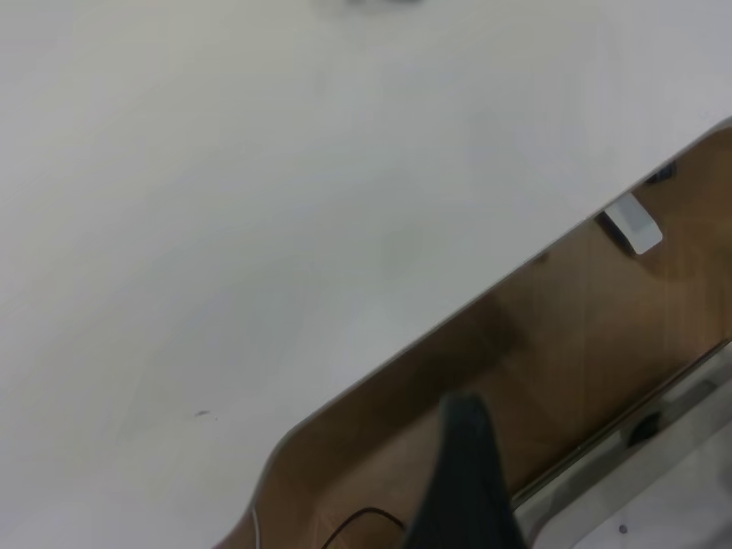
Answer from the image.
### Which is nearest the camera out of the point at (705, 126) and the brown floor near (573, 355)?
The point at (705, 126)

